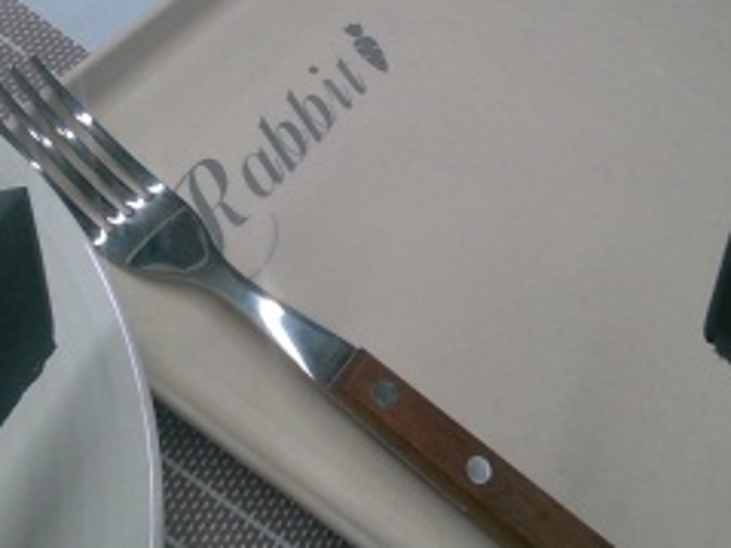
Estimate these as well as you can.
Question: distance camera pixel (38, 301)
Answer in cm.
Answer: Maybe 8.3 cm.

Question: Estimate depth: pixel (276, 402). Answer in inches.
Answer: Looks like 6.1 in.

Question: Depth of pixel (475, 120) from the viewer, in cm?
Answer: The camera is 20.7 cm from pixel (475, 120).

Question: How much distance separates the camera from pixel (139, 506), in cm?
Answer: The depth is 10.9 cm.

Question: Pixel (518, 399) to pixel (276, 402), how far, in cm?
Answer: About 6.2 cm, straight-line.

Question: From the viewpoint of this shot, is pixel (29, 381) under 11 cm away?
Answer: yes

